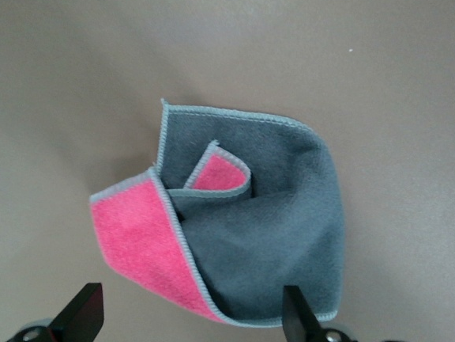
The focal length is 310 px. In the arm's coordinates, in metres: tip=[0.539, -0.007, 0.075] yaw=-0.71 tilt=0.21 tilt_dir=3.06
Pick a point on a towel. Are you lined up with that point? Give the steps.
Towel: pixel (234, 219)
Going straight down, the gripper lands at: (213, 244)
Error right in the picture ≈ 0.014 m
Error up in the picture ≈ 0.020 m
Picture right, in the arm's axes = (cos(yaw), sin(yaw)) = (cos(-0.71), sin(-0.71)) = (0.758, -0.652)
Picture up, in the arm's axes = (-sin(yaw), cos(yaw)) = (0.652, 0.758)
Move = error right × picture right + error up × picture up = 0.014 × (0.758, -0.652) + 0.020 × (0.652, 0.758) = (0.024, 0.006) m
New position = tip + move = (0.539, -0.007) + (0.024, 0.006) = (0.563, -0.001) m
Length of the move = √(0.024² + 0.006²) = 0.025 m
Lined up (within 0.02 m)? 0.025 ≥ 0.02, so no
